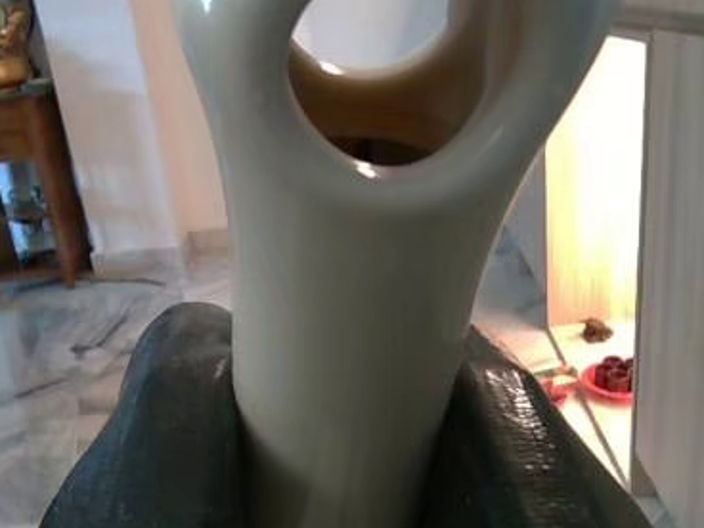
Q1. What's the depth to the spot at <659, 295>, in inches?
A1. It's 45in away.

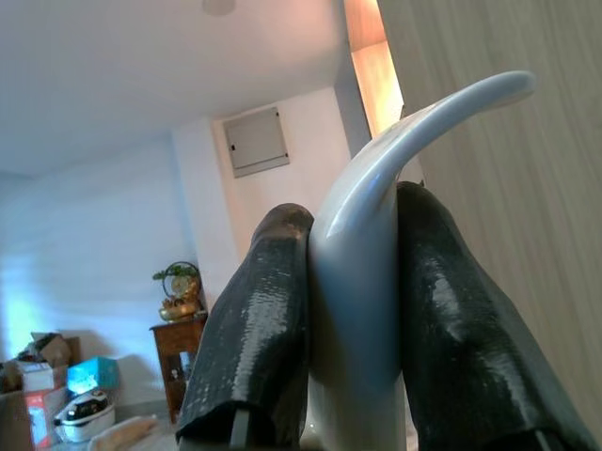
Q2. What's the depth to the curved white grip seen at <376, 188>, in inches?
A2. It's 3in away.

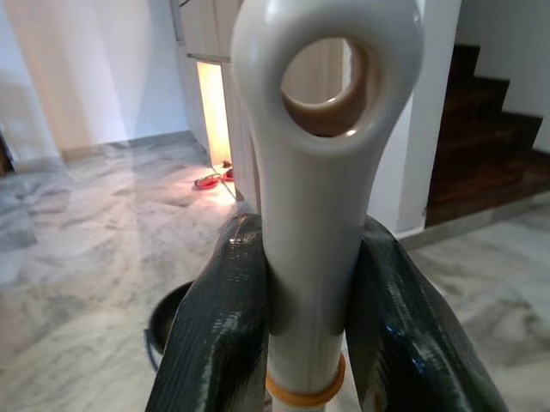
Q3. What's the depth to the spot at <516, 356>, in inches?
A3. It's 36in away.

